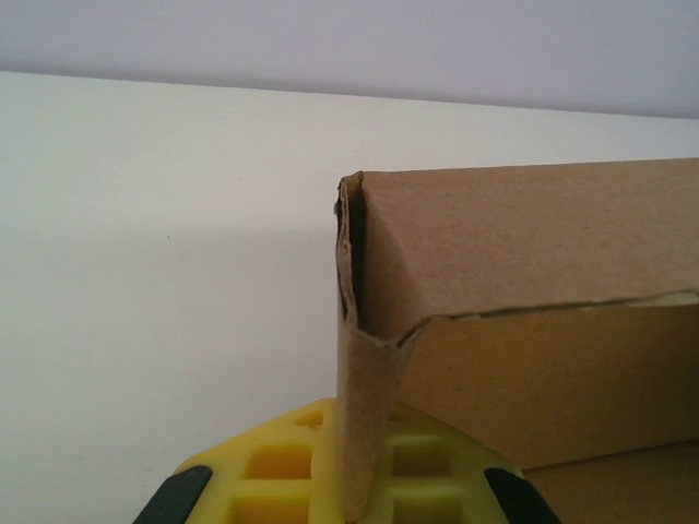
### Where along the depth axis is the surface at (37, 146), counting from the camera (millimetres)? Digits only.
347

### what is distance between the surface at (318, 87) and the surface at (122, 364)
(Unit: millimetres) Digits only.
353

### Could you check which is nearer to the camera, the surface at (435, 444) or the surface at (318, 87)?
surface at (435, 444)

